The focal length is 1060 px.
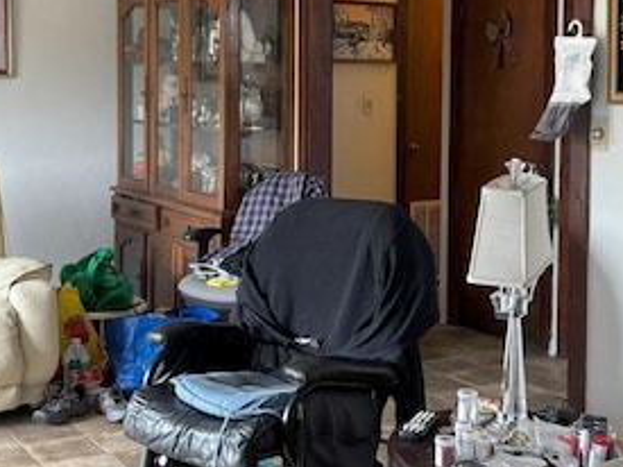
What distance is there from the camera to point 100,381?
4.58m

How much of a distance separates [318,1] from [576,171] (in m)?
1.91

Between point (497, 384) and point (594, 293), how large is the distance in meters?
1.24

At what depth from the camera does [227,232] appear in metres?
4.86

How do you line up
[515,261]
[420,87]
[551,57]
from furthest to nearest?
[420,87], [551,57], [515,261]

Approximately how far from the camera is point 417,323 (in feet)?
10.2

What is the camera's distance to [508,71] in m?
5.14

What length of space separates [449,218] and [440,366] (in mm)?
995

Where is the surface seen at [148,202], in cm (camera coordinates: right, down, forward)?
(-83, -16, 548)

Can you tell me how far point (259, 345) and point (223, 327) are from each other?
14 centimetres

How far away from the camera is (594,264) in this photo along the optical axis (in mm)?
3391

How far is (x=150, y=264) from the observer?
548 cm

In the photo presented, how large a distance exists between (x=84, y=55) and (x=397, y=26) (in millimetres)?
1706

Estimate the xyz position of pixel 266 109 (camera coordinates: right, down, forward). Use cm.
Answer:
(-21, -59, 506)

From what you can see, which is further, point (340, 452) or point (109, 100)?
point (109, 100)

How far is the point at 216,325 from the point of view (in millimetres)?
3439

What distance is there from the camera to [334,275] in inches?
131

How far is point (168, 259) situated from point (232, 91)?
949 millimetres

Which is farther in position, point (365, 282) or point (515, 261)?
point (365, 282)

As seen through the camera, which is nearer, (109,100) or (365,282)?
(365,282)

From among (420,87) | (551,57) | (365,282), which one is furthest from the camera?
(420,87)

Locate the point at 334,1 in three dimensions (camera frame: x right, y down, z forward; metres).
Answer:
(0.11, -1.15, 5.16)

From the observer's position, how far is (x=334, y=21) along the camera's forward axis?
5.14m
